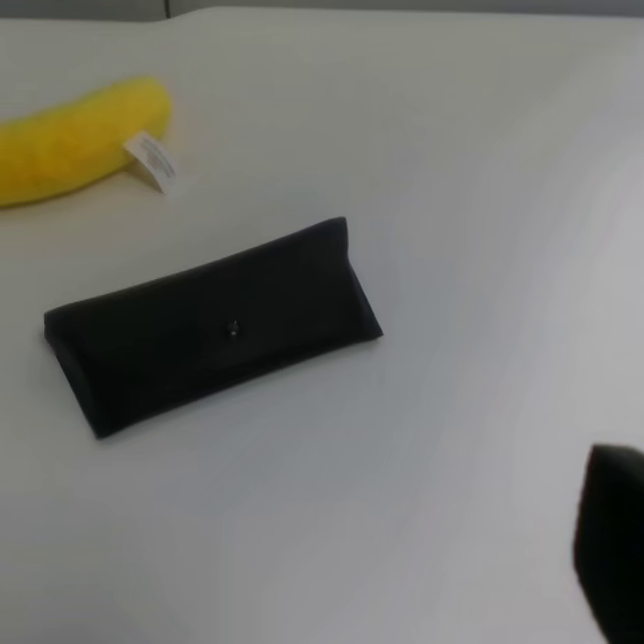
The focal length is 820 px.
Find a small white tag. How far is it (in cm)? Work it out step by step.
Pixel: (144, 146)
Edges: (135, 137), (174, 182)
Span in the image = √((174 − 135)² + (182 − 137)²) = 60 px
Actual span ≈ 3.3 cm
Distance from the camera = focal length × actual span / span in the image = 820 × 3.3 / 60 = 45.1 cm
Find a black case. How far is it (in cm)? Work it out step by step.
Pixel: (144, 349)
Edges: (67, 377), (357, 281)
Span in the image = √((357 − 67)² + (377 − 281)²) = 305 px
Actual span ≈ 15.9 cm
Distance from the camera = focal length × actual span / span in the image = 820 × 15.9 / 305 = 42.7 cm
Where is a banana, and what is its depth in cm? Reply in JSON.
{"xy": [43, 154], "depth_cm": 45.9}
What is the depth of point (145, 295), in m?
0.439
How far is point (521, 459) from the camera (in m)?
0.388
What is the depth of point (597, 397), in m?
0.407
